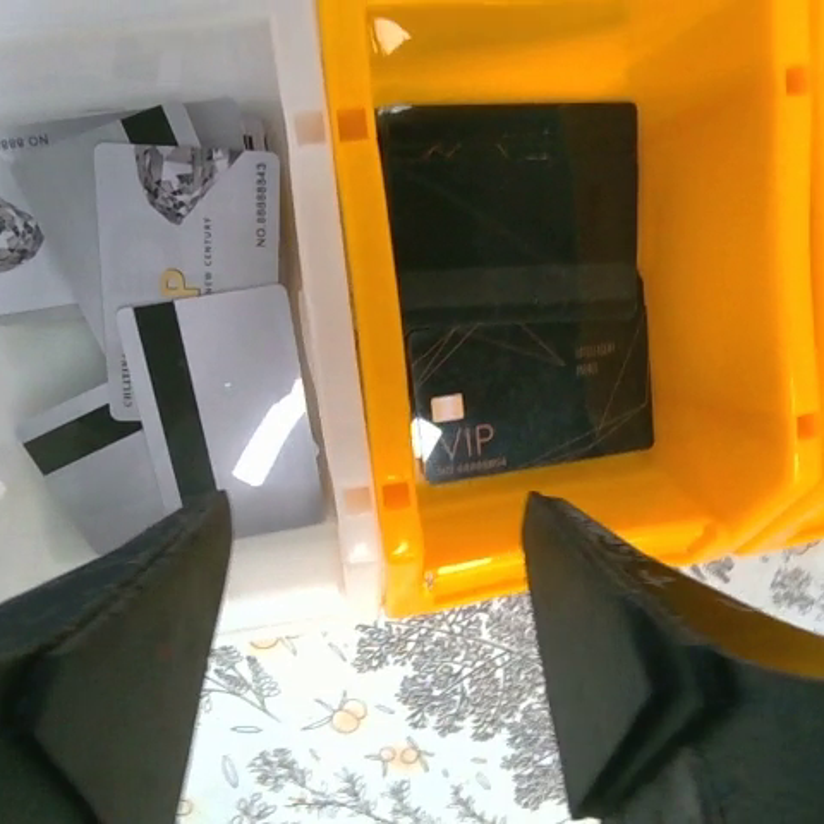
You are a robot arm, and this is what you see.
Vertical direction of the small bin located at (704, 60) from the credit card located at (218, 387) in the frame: up
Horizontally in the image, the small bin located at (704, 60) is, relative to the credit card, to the right.
